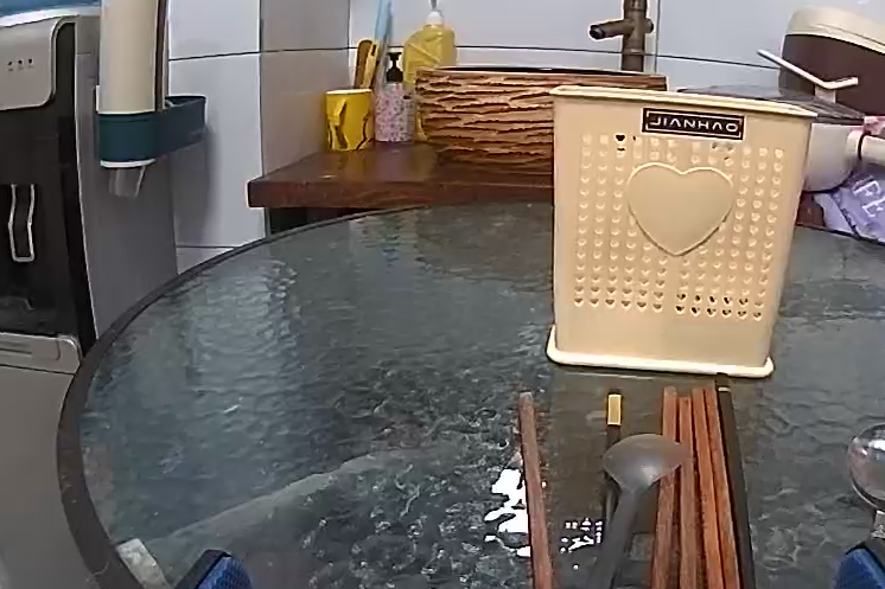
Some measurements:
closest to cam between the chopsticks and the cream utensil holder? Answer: The chopsticks
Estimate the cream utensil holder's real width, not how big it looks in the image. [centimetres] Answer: Approximately 13.3 centimeters
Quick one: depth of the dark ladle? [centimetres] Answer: Approximately 28.4 centimeters
